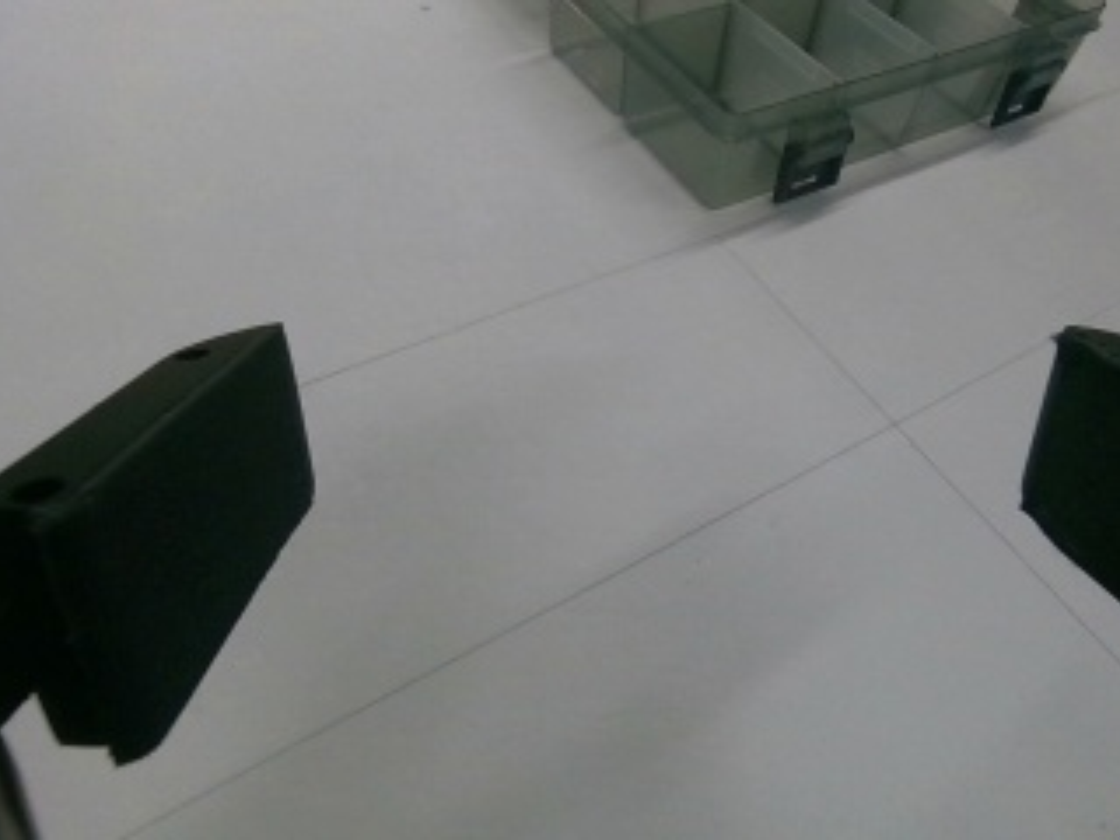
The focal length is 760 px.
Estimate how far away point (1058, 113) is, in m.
0.336
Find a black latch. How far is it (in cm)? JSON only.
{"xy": [820, 138], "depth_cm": 26.4}
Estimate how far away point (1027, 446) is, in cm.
22.6
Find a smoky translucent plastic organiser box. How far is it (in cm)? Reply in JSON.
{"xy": [747, 85], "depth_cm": 29.1}
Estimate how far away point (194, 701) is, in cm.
16.5
